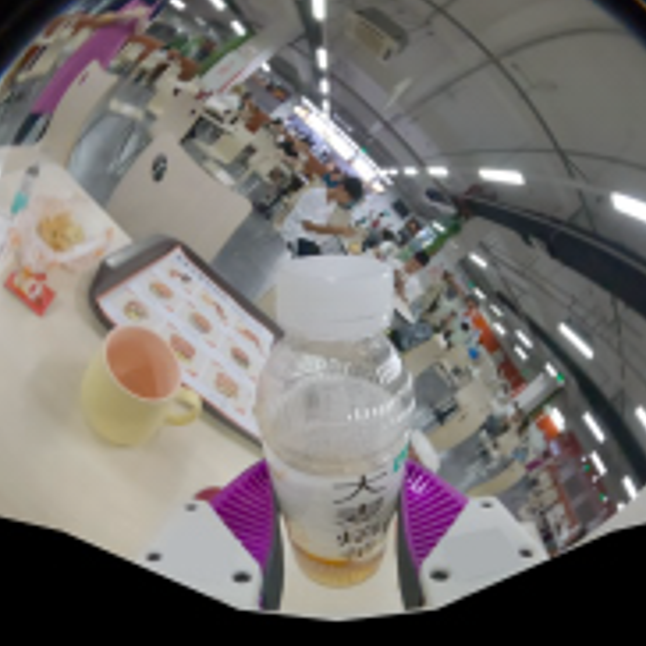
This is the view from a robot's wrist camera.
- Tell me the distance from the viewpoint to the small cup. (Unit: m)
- 0.30 m
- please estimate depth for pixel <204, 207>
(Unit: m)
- 0.68 m
